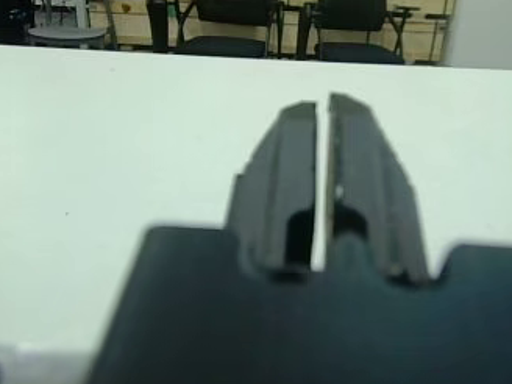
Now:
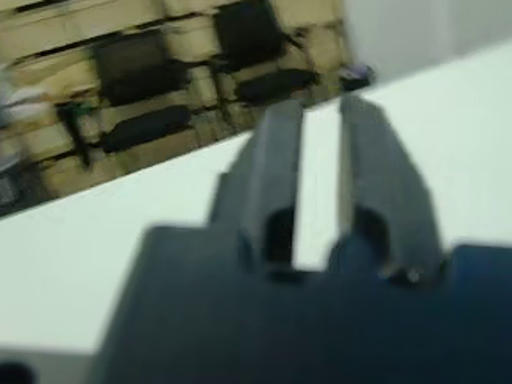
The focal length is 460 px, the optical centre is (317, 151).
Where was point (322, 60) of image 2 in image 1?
[411, 48]
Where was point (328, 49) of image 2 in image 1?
[423, 39]
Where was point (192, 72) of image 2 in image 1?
[283, 14]
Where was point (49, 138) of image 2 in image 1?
[134, 26]
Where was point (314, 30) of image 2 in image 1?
[416, 15]
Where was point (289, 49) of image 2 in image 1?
[385, 26]
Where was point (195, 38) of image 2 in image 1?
out of view
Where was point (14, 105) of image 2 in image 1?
out of view
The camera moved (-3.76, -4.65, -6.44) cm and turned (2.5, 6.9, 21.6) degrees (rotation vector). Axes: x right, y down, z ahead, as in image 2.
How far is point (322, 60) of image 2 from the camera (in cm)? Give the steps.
In image 1: (411, 48)
Lens distortion: small
With the camera's turn undone = (411, 48) rotated by (-2.5, -6.9, -21.6) degrees = (315, 53)
Parallax in x = 315 - 322 = -7 px, too small to triangulate
Estimated depth: about 366.9 cm
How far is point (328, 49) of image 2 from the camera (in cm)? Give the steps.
In image 1: (423, 39)
Lens distortion: small
With the camera's turn undone = (423, 39) rotated by (-2.5, -6.9, -21.6) degrees = (323, 41)
Parallax in y = 41 - 49 = -8 px, too small to triangulate
Estimated depth: about 363.9 cm
